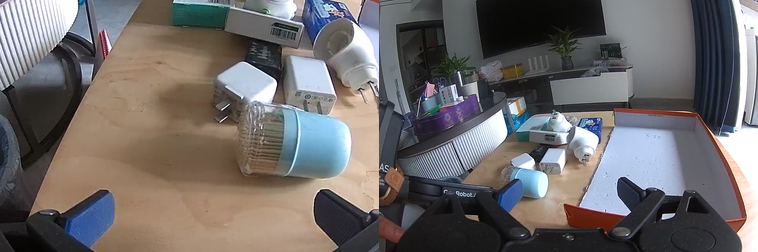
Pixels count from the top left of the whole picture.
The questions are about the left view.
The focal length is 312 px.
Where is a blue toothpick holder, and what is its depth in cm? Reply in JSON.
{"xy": [294, 144], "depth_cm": 18.3}
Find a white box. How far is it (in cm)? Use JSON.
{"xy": [264, 27], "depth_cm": 28.7}
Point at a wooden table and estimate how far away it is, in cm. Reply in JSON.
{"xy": [150, 154], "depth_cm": 21.9}
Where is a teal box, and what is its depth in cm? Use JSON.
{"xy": [202, 1], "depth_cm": 32.9}
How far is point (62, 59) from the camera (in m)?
0.879
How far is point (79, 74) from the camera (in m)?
0.818
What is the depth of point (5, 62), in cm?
43.5
